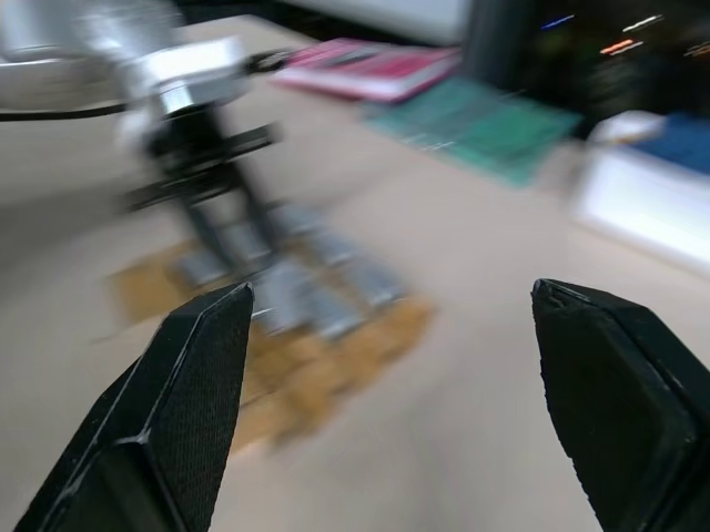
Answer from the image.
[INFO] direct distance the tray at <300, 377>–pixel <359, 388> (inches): 2
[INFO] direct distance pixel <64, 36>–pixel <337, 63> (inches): 16
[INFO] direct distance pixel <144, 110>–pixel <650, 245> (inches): 19
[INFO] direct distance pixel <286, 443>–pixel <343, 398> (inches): 2
